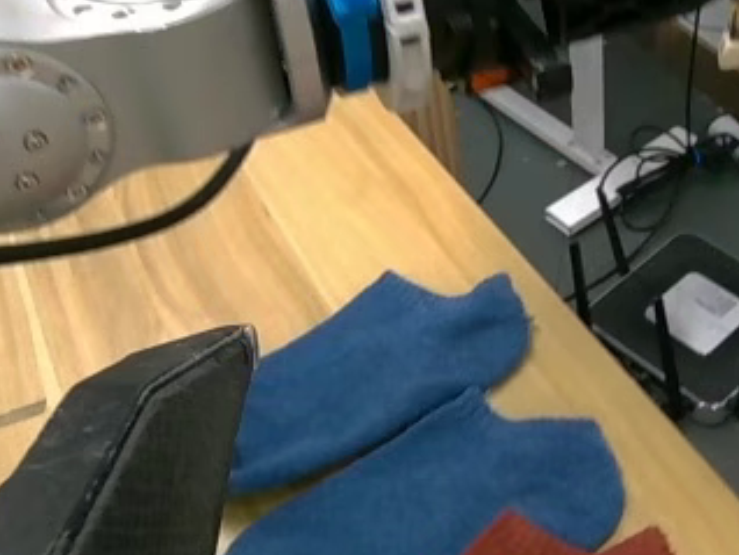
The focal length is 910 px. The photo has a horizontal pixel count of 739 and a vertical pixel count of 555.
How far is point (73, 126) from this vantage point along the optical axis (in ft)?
0.773

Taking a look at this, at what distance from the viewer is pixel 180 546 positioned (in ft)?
0.276

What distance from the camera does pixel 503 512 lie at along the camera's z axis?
368mm

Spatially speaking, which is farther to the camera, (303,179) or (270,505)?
(303,179)

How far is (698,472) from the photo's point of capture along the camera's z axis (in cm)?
37.6

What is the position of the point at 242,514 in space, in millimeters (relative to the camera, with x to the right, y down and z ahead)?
(-54, 103, 411)

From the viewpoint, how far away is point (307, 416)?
17.02 inches

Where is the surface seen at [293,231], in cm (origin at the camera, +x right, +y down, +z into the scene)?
(-4.3, -2.8, 53.7)

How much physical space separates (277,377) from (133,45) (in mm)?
246

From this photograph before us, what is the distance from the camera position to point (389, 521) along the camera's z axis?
1.265ft

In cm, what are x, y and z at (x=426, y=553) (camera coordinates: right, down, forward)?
(2.3, 11.1, 37.2)

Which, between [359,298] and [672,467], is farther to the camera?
[359,298]

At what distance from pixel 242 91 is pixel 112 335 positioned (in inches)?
11.20

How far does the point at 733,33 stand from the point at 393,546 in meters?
0.238

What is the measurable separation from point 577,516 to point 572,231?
954mm

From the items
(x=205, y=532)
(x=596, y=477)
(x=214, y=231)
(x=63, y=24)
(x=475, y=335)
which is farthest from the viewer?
(x=214, y=231)

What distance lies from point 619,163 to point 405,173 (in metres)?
0.856

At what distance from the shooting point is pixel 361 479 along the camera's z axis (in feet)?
1.327

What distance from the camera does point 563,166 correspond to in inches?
56.24

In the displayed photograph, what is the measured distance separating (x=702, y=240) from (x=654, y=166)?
0.180 m

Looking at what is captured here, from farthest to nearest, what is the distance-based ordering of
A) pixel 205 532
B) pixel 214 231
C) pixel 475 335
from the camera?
pixel 214 231 → pixel 475 335 → pixel 205 532

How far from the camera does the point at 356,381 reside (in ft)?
1.445

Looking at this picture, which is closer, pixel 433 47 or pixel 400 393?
pixel 433 47
